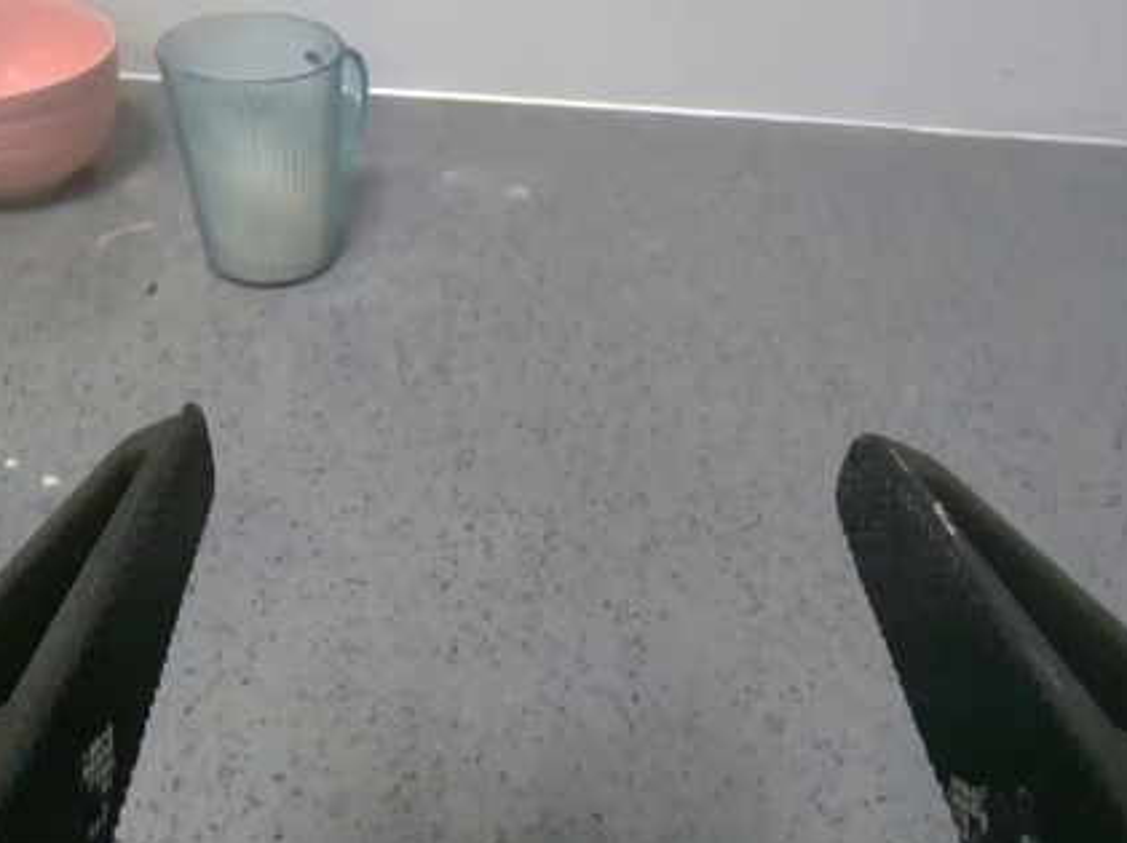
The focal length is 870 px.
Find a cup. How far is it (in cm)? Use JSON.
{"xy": [261, 143], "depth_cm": 38.8}
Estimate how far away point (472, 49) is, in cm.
60.7
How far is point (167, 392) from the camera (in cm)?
39.0
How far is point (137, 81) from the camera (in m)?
0.617
